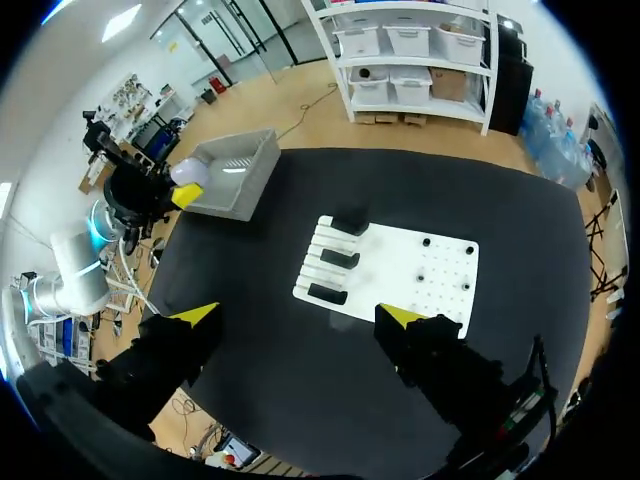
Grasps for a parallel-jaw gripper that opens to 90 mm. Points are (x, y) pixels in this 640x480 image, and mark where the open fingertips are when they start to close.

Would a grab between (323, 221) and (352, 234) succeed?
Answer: No

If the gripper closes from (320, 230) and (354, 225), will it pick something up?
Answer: No

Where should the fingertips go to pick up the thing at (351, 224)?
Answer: [[345, 243], [351, 217]]

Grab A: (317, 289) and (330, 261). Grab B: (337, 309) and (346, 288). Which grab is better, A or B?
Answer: B

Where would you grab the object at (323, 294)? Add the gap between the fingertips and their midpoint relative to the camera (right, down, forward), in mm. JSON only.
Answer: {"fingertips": [[326, 308], [334, 283]], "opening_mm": 42, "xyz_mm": [38, 101, 327]}

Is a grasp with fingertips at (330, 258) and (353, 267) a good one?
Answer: No

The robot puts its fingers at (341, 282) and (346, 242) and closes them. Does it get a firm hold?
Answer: Yes

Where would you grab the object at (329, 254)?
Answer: [[338, 273], [346, 250]]

